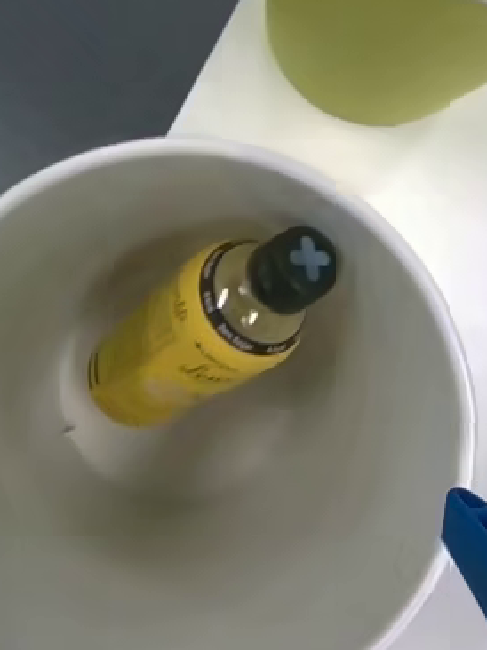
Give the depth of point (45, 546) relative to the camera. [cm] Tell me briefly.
Point (45, 546) has a depth from the camera of 31.8 centimeters.

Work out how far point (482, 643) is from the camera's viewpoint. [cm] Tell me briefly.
Seen from the camera, point (482, 643) lies at a depth of 48.3 centimeters.

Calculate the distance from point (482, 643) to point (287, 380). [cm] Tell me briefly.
From point (482, 643) to point (287, 380) it is 22.7 centimeters.

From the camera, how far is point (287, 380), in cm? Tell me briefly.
The range from the camera to point (287, 380) is 44.4 centimeters.

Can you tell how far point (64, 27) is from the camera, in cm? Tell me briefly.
Point (64, 27) is at a depth of 123.6 centimeters.

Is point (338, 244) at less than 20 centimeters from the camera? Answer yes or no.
no

